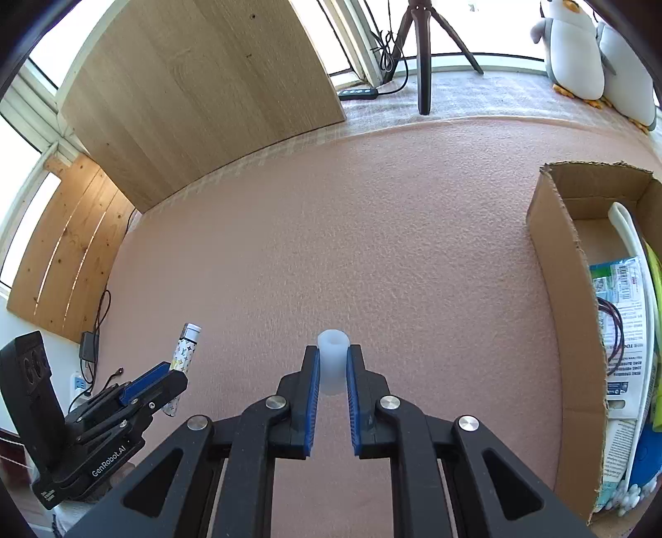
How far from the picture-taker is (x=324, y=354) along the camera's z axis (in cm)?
11.4

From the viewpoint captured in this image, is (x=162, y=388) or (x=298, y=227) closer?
(x=162, y=388)

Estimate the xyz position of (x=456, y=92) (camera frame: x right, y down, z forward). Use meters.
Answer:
(0.181, -0.283, 0.257)

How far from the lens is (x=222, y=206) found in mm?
334

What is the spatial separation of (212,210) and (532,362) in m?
0.416

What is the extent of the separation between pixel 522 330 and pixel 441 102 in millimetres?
310

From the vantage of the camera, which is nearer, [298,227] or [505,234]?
[505,234]

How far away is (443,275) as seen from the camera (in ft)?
0.586

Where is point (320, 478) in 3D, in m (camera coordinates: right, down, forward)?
(-0.009, 0.142, 0.153)

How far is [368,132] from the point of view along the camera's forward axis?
0.898 feet

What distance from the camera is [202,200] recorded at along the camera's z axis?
0.370 metres

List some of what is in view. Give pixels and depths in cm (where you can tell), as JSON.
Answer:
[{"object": "white plastic tube", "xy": [332, 362], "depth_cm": 11.3}, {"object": "cardboard box", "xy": [558, 265]}]

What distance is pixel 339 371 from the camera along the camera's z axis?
114 mm

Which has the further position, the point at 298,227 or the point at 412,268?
the point at 298,227

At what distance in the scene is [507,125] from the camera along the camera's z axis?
203mm

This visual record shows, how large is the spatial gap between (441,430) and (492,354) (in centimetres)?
11.0

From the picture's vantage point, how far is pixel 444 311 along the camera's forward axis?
0.169 metres

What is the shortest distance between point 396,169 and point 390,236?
0.083 m
